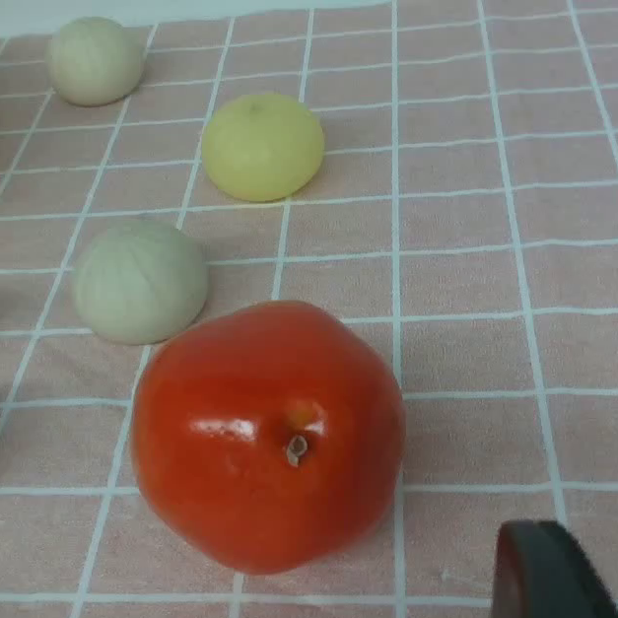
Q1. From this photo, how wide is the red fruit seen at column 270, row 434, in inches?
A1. 3.0

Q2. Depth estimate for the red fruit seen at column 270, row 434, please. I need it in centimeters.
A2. 21.6

